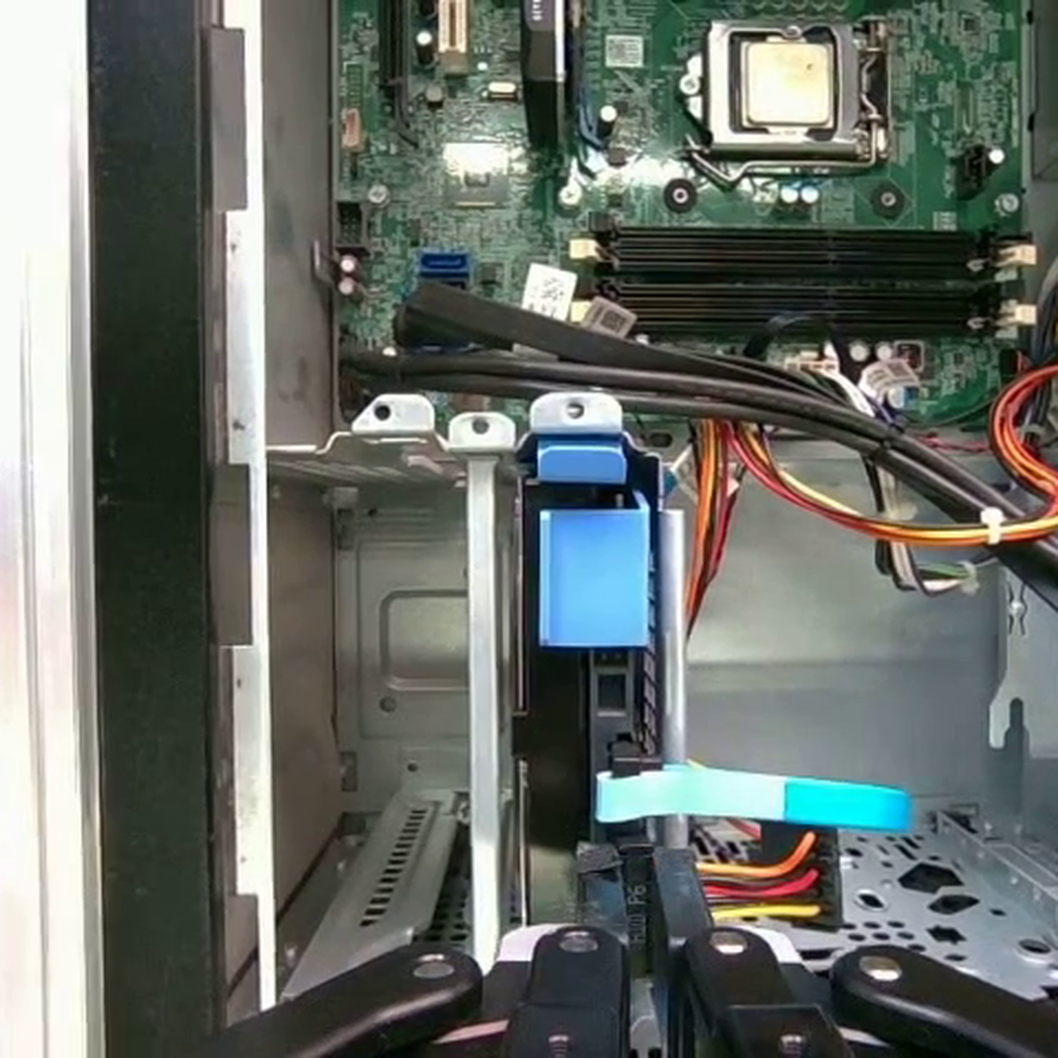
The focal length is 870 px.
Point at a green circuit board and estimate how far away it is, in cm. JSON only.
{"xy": [411, 203], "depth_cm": 30.2}
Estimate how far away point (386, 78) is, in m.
0.30
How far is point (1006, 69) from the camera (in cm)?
31.4
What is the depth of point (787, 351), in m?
0.30
